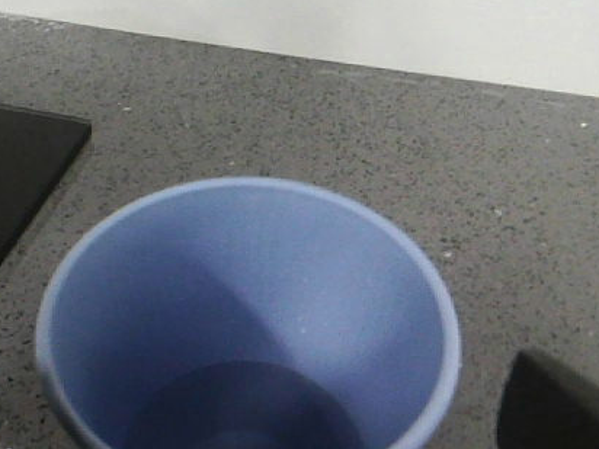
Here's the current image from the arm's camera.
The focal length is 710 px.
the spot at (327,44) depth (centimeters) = 41.7
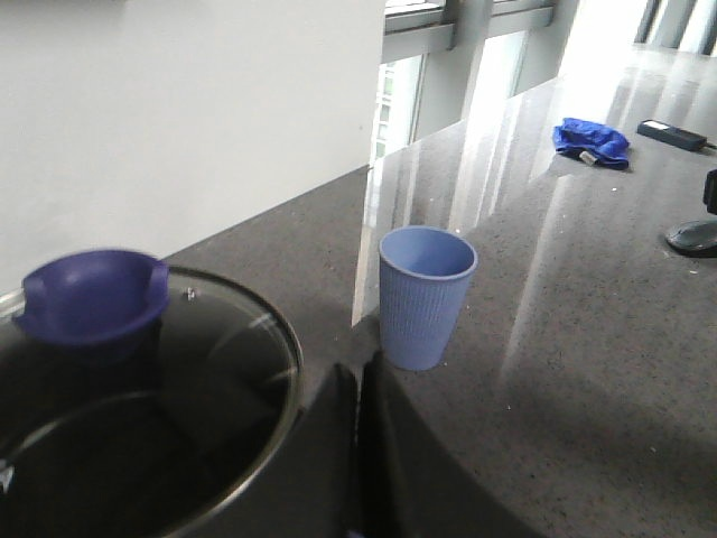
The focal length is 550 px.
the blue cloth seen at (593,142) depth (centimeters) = 99.5
